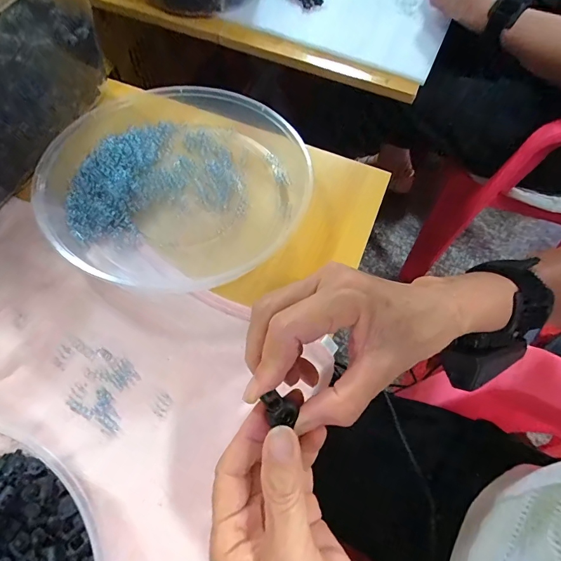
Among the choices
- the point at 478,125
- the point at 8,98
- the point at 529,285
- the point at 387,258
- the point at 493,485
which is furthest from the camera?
the point at 387,258

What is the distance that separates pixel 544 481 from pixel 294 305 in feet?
0.877

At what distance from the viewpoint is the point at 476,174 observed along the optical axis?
667mm

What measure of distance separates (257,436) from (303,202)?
0.224m

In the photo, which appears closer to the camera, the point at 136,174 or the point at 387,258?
the point at 136,174

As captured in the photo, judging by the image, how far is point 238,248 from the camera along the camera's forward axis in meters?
0.336

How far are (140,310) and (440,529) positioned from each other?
1.076 feet

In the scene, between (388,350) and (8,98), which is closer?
(388,350)

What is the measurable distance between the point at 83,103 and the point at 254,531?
41.7cm

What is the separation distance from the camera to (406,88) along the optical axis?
52.4cm

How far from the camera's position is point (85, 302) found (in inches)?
12.34

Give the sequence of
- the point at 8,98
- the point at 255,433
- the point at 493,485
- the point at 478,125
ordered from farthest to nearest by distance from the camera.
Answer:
the point at 478,125
the point at 493,485
the point at 8,98
the point at 255,433

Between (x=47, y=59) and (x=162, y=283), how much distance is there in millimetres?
227

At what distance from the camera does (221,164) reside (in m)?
0.380

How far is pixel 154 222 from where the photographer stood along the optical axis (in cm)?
34.7

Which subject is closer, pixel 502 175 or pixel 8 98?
pixel 8 98

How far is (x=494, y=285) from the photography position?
0.836ft

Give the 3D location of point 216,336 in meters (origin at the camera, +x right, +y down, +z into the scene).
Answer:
(-0.052, 0.046, 0.308)

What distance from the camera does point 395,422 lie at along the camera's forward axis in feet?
1.356

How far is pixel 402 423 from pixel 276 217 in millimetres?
263

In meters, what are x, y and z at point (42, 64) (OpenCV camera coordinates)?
(-0.210, -0.191, 0.333)

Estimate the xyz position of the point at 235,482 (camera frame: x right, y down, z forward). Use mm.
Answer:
(-24, 108, 202)

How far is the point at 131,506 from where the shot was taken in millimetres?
256
